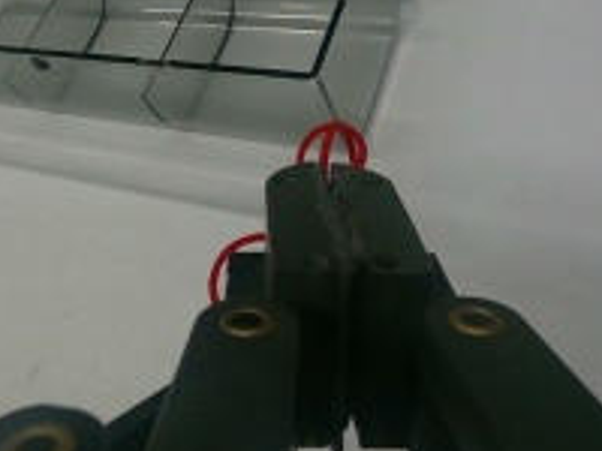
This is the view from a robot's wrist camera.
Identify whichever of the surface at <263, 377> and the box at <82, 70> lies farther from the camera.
The box at <82, 70>.
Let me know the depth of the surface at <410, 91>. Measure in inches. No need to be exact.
8 inches.
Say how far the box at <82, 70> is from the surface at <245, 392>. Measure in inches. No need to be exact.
6 inches.
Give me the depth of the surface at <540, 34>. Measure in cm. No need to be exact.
19 centimeters.
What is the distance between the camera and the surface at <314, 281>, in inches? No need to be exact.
3 inches.
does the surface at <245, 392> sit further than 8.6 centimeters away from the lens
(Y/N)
N.
